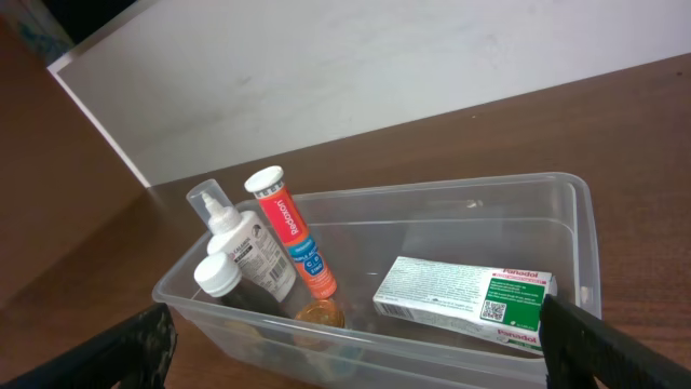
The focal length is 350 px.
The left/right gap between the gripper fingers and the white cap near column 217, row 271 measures 93mm left.
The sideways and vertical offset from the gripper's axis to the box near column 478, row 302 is 93mm right and 96mm down.
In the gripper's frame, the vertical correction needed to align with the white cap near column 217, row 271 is 89mm down.
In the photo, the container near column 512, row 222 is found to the right of the gripper.
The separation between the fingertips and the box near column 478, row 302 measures 176mm.
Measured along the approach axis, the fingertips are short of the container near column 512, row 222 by 146mm.
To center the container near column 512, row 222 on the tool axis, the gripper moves 119mm right and 50mm down.
